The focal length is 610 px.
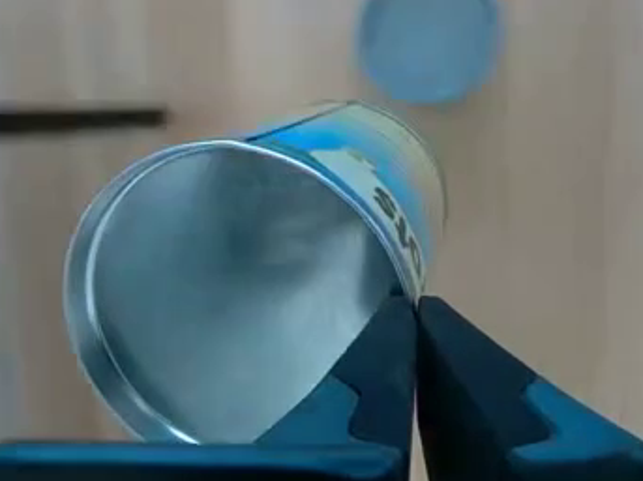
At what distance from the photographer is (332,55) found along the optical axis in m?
0.308

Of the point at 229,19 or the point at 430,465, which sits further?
the point at 229,19

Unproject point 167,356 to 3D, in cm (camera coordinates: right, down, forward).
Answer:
(-3.3, 2.5, 13.4)

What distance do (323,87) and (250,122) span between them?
4.4 centimetres

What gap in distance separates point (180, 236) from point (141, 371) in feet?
0.098

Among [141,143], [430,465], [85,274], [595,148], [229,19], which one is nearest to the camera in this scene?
[430,465]

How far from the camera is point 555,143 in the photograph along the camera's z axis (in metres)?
0.295

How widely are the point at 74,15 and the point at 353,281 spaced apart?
27.2cm

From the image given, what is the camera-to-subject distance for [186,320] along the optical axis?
0.136 metres

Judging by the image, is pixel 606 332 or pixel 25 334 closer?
pixel 606 332

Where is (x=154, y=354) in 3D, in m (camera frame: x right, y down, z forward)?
(-0.036, 0.024, 0.133)

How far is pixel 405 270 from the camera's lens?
0.113m

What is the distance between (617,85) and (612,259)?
87 millimetres

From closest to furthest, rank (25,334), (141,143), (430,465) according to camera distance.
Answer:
(430,465) < (141,143) < (25,334)

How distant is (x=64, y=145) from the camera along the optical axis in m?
0.346

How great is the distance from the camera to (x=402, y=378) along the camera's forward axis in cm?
7.3

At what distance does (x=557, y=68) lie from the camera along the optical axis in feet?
0.945

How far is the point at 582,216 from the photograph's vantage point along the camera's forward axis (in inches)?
11.81

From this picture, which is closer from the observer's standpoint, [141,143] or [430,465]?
[430,465]

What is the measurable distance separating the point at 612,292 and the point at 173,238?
251mm

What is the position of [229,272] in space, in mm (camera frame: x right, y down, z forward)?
(-21, 7, 139)

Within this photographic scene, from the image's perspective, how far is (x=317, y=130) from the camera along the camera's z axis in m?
0.134
